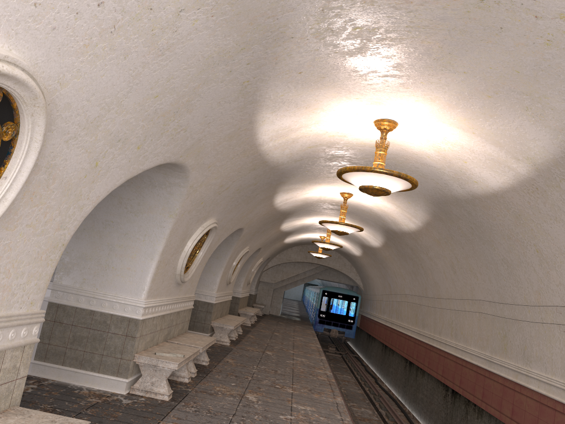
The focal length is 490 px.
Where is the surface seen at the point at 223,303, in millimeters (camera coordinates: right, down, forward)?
(-1708, 2670, 14221)

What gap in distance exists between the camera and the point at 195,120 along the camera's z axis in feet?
15.1

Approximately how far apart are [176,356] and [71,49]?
5149 millimetres

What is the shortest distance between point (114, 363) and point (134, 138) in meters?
3.71

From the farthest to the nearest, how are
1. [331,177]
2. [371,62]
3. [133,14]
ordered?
[331,177] → [371,62] → [133,14]

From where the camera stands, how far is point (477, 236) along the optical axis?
321 inches

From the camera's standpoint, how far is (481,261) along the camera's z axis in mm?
8567

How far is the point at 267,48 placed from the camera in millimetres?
3981

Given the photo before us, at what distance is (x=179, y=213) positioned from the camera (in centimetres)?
646

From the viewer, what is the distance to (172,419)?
574 centimetres

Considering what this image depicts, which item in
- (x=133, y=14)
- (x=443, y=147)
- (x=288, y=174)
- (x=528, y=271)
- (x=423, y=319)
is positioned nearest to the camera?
(x=133, y=14)

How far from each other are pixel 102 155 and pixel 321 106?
8.98 ft

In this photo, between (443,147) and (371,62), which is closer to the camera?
(371,62)

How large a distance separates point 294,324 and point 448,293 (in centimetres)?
1306

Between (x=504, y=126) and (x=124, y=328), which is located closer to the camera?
(x=504, y=126)

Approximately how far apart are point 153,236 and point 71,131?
347cm

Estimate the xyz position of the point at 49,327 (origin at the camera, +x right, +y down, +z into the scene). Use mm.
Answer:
(-3122, 1544, 6568)

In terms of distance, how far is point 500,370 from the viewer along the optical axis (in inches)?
321

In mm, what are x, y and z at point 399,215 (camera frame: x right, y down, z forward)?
(2612, 68, 10902)

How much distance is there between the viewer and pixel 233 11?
331 centimetres

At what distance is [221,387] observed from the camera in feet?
25.5

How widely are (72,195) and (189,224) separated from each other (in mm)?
3535

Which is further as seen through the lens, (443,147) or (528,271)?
(528,271)
